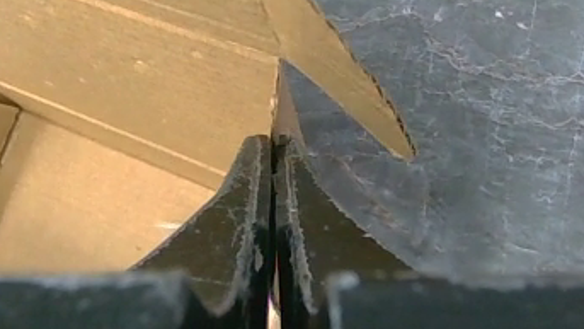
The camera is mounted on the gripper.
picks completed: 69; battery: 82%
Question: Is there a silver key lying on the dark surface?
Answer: No, there is no key on the dark surface.

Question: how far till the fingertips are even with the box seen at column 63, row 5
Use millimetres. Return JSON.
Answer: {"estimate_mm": 47}

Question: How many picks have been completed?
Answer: 69 picks

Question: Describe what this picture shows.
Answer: A dark two-fingered gripper points at the edge of an open brown cardboard box that sits on a dark grey surface with pale vein-like marks.

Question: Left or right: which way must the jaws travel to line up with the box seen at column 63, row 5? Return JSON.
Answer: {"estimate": "left"}

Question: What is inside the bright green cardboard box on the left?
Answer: The cardboard box is brown, not green, and no objects can be made out inside the part that shows.

